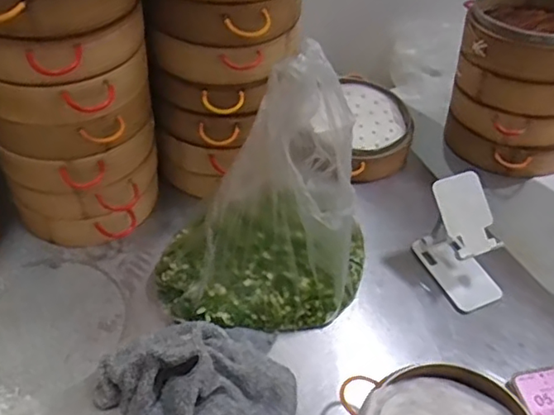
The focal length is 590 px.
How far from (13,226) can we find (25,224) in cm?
1.9

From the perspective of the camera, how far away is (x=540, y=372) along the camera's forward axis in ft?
2.036

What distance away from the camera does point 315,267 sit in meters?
0.616

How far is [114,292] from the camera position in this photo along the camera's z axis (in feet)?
2.159

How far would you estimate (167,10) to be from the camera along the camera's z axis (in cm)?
59.7

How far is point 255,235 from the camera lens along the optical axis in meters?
0.699

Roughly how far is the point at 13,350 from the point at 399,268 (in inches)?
17.05

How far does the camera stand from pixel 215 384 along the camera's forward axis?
0.567 m

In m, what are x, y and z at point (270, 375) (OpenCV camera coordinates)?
(-0.006, 0.166, 0.584)

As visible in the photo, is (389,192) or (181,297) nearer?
(181,297)

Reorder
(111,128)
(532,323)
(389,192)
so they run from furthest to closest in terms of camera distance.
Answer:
(389,192), (532,323), (111,128)

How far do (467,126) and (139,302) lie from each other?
1.640ft

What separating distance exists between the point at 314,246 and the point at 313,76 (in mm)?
167

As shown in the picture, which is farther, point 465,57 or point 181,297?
point 465,57

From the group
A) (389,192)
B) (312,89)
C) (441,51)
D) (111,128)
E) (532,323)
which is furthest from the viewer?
(441,51)

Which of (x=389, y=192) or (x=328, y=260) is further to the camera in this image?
(x=389, y=192)

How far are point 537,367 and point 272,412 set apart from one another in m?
0.299

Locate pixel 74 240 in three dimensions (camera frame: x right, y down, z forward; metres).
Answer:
(-0.237, 0.038, 0.690)

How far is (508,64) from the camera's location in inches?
28.92

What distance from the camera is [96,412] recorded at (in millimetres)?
553

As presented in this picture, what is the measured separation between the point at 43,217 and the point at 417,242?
0.447m

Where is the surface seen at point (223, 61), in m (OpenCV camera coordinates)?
(-0.056, -0.152, 0.616)

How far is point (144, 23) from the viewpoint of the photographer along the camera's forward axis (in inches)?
23.59
